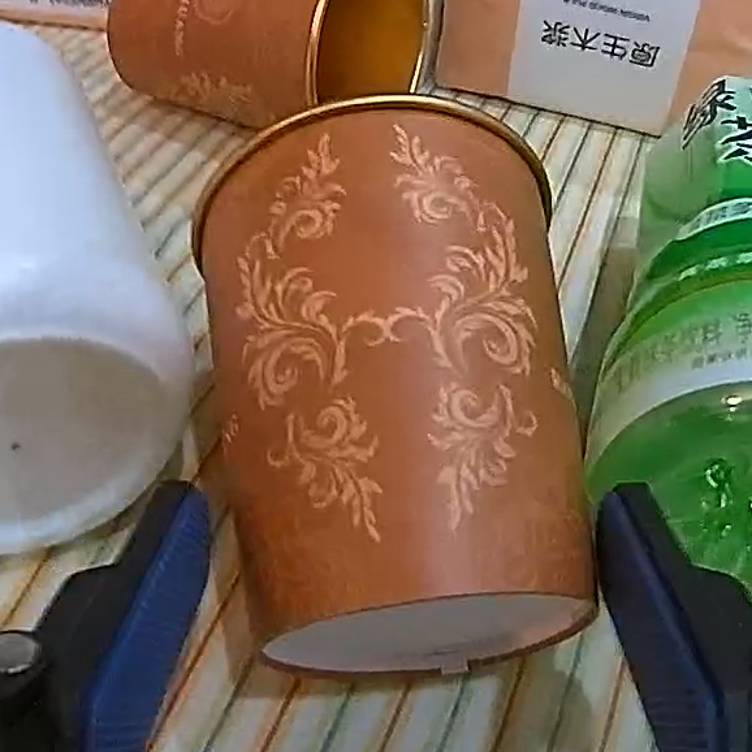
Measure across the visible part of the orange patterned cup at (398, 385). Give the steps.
Physical size ~ 5.4 cm
Endpoints: (222, 406), (566, 366)
Size in the image = sqrt((566 - 222)**2 + (406 - 366)**2) = 346 px
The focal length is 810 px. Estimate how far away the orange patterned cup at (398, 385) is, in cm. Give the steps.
Depth = focal length * physical size / size in the image = 810 * 5.4 / 346 = 12.6 cm
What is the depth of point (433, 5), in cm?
25.1
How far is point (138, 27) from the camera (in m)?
0.23
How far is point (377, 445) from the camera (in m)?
0.11
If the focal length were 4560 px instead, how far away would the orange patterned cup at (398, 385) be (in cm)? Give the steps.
Depth = focal length * physical size / size in the image = 4560 * 5.4 / 346 = 71.2 cm
